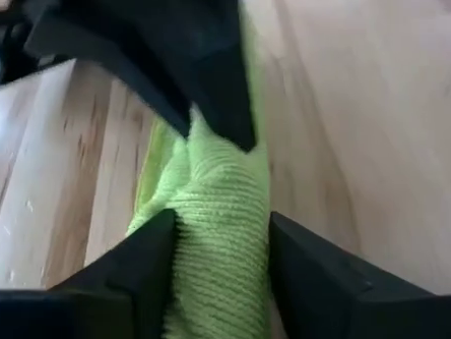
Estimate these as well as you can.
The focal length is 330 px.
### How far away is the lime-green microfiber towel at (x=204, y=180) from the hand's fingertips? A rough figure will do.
About 2 centimeters straight-line.

